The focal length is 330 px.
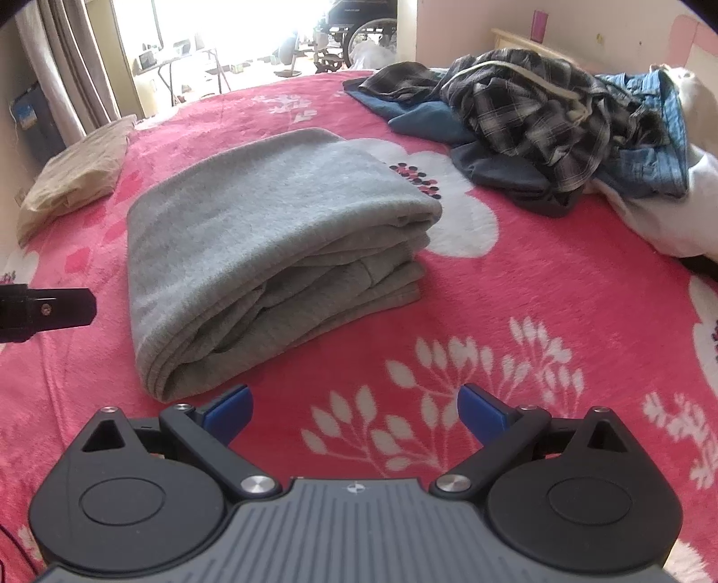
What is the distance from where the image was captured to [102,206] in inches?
14.31

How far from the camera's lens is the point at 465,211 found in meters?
0.312

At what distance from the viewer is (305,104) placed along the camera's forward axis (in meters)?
0.483

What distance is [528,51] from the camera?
30.6 cm

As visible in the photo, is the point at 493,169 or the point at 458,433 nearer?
the point at 458,433

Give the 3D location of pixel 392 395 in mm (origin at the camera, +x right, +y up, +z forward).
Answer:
(23, -55, 207)

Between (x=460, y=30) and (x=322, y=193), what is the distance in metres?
1.640

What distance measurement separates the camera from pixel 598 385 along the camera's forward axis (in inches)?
7.84

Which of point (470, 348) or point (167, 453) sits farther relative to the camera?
point (470, 348)

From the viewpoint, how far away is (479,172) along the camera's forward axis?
1.105 ft

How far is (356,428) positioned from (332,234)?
0.118 metres

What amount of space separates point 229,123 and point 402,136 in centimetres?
28.3

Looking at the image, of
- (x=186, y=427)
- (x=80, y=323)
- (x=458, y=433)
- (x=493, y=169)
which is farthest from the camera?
(x=493, y=169)

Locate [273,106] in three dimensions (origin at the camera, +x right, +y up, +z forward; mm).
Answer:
(-141, 343, 486)

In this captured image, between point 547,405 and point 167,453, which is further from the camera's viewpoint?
point 547,405

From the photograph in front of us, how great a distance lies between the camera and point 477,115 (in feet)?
1.176

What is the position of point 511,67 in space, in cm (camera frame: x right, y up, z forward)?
(20.0, 30.9, 31.5)

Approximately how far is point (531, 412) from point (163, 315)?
0.197 meters

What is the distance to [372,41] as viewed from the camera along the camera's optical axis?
141.2 cm

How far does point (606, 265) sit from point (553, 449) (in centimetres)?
29.0

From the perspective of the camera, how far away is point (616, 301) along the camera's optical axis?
0.800ft

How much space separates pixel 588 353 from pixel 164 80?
2.311m

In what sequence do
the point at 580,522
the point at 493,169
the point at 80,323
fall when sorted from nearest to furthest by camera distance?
the point at 580,522 → the point at 80,323 → the point at 493,169
